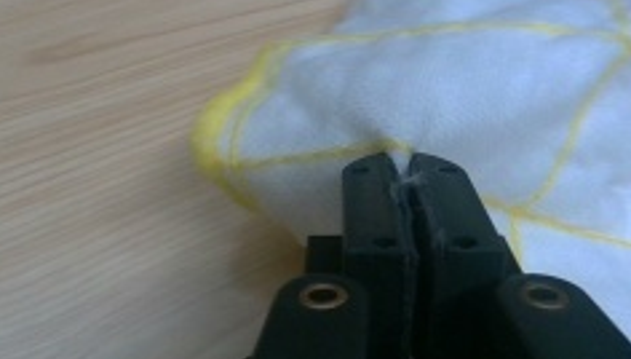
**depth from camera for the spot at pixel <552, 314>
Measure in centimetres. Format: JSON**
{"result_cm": 6.7}

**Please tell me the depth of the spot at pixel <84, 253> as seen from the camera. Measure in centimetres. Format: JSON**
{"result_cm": 14.9}

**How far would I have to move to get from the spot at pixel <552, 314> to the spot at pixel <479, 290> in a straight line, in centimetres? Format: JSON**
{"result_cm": 1.2}

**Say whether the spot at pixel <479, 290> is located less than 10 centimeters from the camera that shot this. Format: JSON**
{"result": true}

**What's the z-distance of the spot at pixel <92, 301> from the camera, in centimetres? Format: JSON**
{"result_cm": 14.3}

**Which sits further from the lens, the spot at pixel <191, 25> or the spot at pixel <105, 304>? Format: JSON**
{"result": "spot at pixel <191, 25>"}

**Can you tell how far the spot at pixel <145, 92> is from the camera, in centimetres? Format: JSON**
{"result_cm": 17.7}

